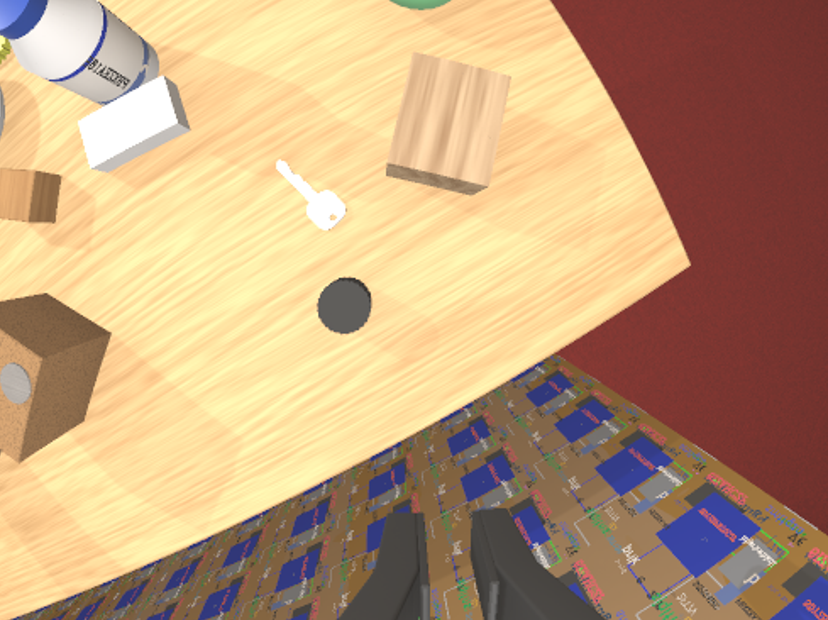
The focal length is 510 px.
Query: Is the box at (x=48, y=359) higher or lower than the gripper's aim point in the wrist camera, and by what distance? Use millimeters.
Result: up by 19
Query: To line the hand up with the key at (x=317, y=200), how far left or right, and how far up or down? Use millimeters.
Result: left by 59, up by 98
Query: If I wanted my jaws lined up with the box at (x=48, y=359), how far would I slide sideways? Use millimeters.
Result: left by 192
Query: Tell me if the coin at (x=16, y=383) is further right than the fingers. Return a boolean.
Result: False
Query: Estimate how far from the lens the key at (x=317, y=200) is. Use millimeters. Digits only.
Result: 282
